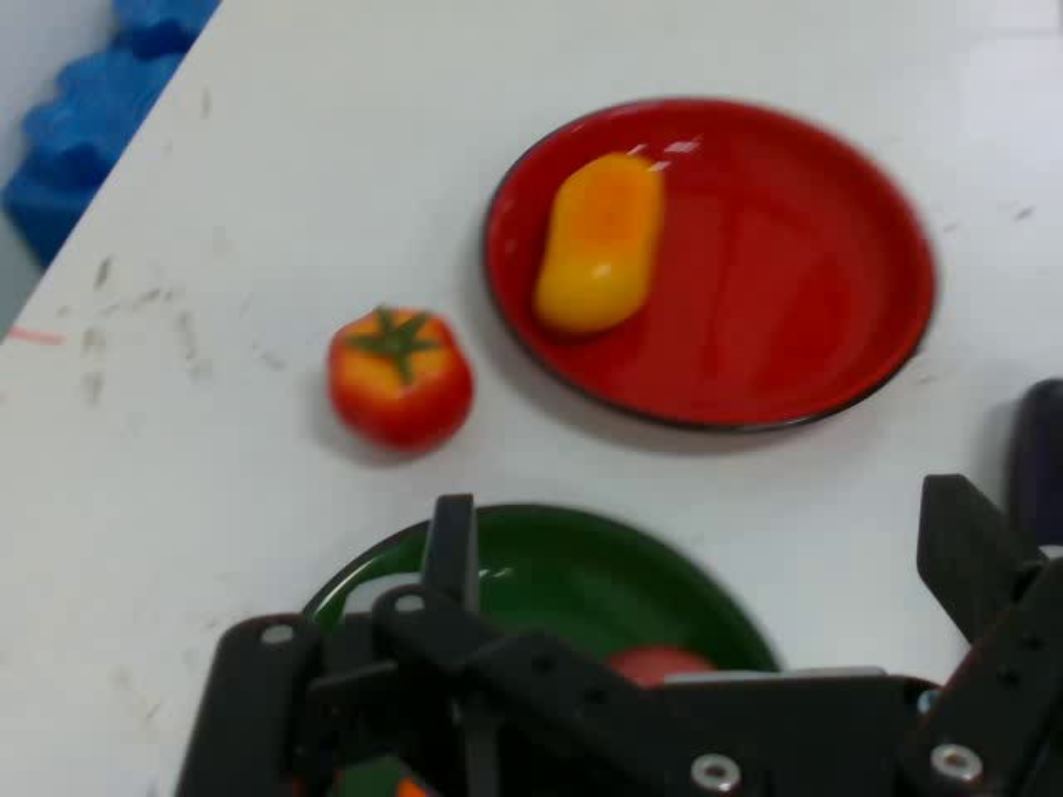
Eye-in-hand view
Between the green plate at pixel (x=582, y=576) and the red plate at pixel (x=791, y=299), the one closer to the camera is the green plate.
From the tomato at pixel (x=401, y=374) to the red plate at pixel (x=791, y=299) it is 22 centimetres.
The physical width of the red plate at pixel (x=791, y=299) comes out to 23 centimetres.
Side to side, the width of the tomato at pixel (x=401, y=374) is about 7 centimetres.
